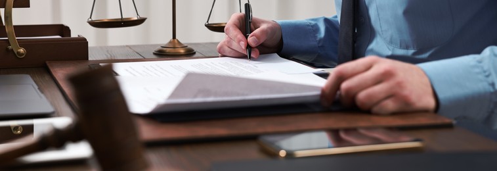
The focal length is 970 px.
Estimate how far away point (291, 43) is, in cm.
156.8
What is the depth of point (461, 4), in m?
1.420
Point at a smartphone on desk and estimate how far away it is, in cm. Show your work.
Pixel: (336, 141)
Endpoints: (260, 144), (419, 139)
Span in the image = √((419 - 260)² + (144 - 139)²) = 159 px
Physical span ≈ 15.1 cm
Depth = focal length × physical span / span in the image = 970 × 15.1 / 159 = 92.1 cm
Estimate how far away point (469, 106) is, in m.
1.109
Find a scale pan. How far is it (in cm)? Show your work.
Pixel: (117, 22)
Endpoints: (88, 23), (146, 19)
Span in the image = √((146 - 88)² + (23 - 19)²) = 58 px
Physical span ≈ 10.3 cm
Depth = focal length × physical span / span in the image = 970 × 10.3 / 58 = 172.3 cm
